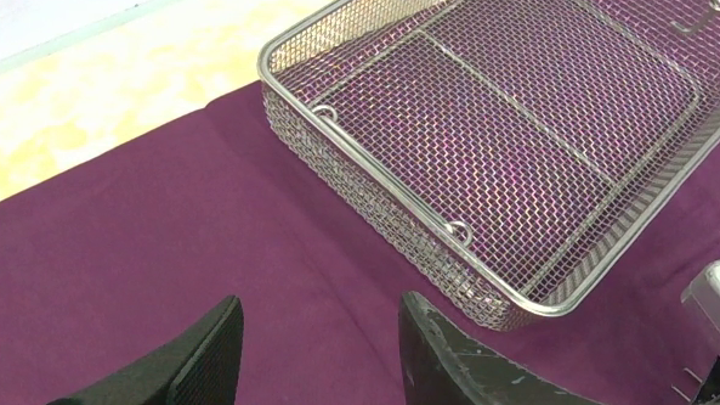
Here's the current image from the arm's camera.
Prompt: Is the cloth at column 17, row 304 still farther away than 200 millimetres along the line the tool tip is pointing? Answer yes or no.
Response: No

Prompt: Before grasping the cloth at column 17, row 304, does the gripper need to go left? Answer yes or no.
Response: Yes

